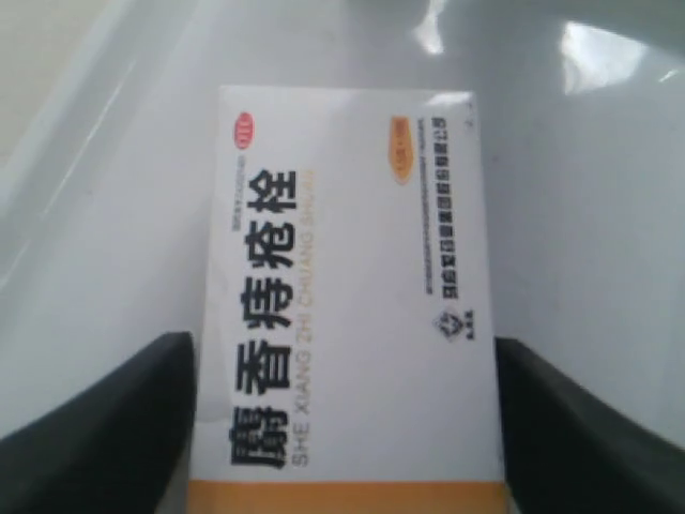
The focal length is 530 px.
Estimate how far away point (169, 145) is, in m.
0.149
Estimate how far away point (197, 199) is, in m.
0.145
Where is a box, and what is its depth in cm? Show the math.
Location: (348, 398)
Endpoints: (207, 300), (489, 300)
Size in pixels = 489 - 207 = 282 px
True size ~ 5.4 cm
Depth = focal length * true size / size in pixels = 530 * 5.4 / 282 = 10.1 cm
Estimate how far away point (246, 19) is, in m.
0.163
